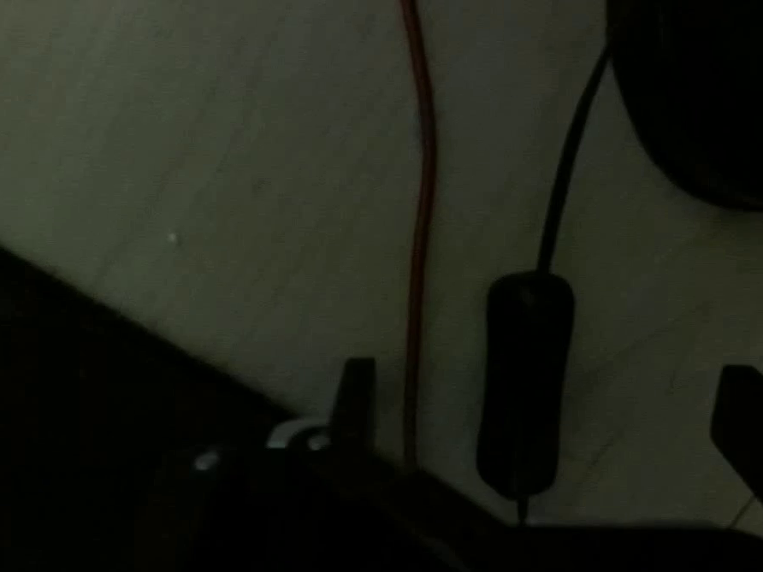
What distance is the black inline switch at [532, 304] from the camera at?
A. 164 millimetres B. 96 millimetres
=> A.
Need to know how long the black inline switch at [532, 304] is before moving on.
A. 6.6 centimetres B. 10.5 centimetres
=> A.
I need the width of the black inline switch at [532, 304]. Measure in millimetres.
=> 21 millimetres.
